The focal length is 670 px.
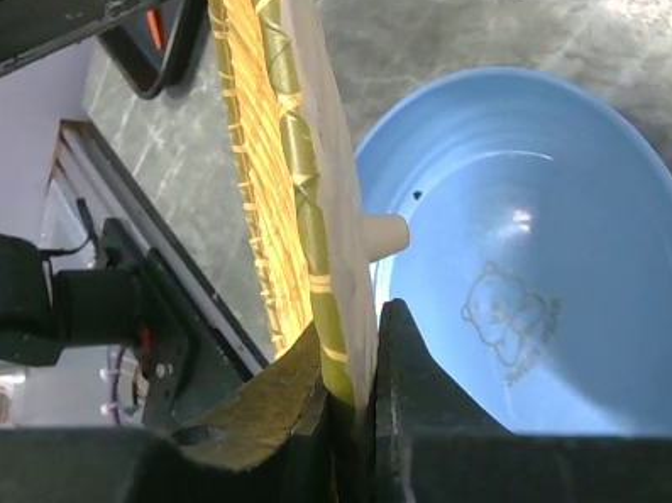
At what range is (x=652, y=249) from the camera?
0.219 m

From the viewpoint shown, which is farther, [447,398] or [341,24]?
[341,24]

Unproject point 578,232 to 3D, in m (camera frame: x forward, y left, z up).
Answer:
(0.246, -0.092, 0.007)

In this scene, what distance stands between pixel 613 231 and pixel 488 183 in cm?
6.4

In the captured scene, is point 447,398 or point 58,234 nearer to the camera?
point 447,398

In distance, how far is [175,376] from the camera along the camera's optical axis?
0.509 m

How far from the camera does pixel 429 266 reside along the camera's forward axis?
1.016 feet

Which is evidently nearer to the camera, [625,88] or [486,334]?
[625,88]

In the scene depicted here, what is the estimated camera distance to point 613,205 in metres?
0.232

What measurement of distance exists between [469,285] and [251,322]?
196 mm

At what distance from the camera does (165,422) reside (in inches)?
20.68

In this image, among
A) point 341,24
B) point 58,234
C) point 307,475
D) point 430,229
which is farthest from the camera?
point 58,234

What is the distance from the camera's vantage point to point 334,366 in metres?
0.097

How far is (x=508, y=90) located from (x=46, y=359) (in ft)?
1.335

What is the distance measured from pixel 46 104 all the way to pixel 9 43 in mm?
542

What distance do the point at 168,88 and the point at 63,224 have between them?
27.2 centimetres

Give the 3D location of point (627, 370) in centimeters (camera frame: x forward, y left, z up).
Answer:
(22.9, -10.3, -4.2)

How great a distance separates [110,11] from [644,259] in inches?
8.09

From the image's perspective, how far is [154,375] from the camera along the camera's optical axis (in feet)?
1.766

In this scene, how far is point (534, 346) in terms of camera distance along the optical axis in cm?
26.3

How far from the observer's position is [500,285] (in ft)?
0.908

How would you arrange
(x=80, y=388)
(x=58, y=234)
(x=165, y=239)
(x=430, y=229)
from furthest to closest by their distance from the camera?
(x=58, y=234), (x=80, y=388), (x=165, y=239), (x=430, y=229)

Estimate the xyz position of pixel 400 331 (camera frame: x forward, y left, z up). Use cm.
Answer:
(11.8, -1.2, -1.4)
